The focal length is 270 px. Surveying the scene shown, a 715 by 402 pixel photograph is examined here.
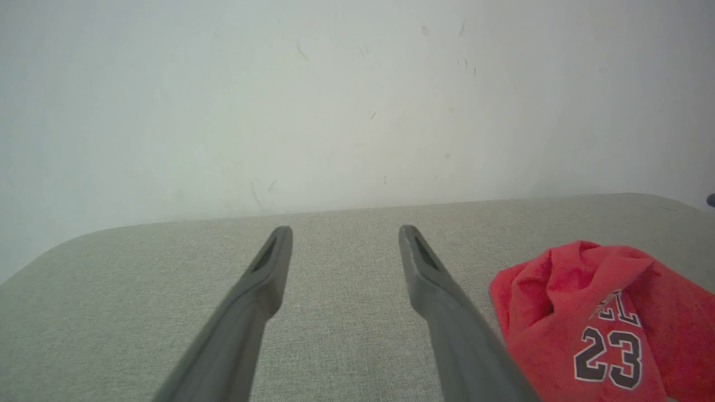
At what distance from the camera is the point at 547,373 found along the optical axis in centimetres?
15.6

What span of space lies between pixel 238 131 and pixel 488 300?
1.527 feet

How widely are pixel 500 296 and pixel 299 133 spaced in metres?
0.41

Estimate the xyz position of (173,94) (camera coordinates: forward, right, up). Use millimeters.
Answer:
(442, -303, 196)

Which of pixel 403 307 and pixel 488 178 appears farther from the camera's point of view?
pixel 488 178

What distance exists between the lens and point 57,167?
47.5cm

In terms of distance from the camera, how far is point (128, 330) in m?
0.23

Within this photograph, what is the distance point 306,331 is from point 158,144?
0.46 meters

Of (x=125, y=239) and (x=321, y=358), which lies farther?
(x=125, y=239)

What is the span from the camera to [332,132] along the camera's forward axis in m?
0.50

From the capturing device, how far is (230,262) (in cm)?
31.5

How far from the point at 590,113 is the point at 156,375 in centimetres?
77.7

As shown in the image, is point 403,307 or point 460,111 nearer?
point 403,307

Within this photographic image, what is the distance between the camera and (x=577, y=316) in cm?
15.5

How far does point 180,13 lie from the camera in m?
0.39

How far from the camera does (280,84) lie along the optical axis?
0.45 m

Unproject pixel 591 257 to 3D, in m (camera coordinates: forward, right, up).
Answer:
(0.181, 0.160, -0.030)
